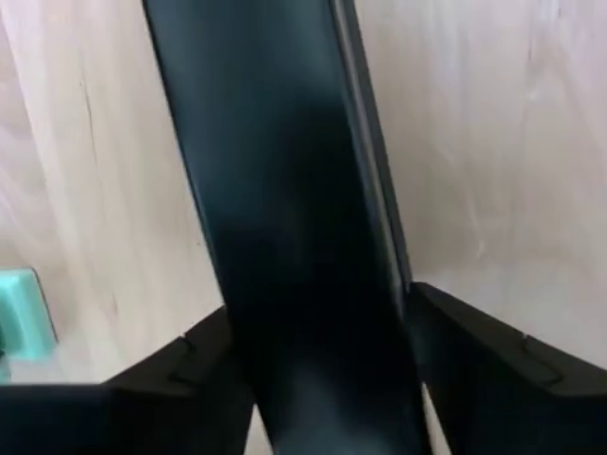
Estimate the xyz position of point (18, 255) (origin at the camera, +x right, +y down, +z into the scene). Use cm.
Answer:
(-10.3, 1.0, 14.4)

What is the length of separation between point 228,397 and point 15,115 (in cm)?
11.7

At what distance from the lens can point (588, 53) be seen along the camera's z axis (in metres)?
0.100

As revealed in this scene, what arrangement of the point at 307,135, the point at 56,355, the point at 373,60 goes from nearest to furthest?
the point at 307,135, the point at 373,60, the point at 56,355

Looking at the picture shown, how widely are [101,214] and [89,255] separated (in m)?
0.017

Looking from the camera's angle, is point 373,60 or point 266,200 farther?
point 373,60

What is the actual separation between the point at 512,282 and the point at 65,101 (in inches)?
5.71

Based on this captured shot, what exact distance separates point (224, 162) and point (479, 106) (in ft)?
0.238

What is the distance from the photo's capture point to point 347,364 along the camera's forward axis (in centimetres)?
7.8

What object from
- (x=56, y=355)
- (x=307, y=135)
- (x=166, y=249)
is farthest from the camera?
(x=56, y=355)

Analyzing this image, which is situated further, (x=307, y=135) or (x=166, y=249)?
(x=166, y=249)

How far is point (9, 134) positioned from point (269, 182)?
10.9 centimetres

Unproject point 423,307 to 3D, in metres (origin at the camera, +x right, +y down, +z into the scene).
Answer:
(0.027, 0.018, 0.094)

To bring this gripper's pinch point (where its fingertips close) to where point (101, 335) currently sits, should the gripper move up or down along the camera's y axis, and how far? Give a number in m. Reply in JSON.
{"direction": "down", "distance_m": 0.021}

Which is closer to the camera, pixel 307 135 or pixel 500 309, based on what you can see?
pixel 307 135

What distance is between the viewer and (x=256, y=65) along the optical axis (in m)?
0.067

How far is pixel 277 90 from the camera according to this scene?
68 millimetres

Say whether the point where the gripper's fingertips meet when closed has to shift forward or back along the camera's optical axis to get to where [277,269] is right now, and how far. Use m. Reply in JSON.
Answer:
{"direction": "back", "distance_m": 0.035}

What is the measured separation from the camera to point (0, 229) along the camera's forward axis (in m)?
0.142

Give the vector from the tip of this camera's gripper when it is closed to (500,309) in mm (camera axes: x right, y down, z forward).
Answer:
(51, 5, 15)

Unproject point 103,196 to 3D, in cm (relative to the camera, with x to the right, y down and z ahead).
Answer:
(-6.5, -1.0, 13.2)

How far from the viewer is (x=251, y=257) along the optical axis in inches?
2.92

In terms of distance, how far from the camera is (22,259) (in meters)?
0.145

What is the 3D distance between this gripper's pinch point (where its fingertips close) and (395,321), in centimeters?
3.5

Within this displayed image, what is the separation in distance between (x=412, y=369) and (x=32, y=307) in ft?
0.435

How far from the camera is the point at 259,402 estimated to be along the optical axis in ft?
0.265

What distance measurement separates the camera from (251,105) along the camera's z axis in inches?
2.70
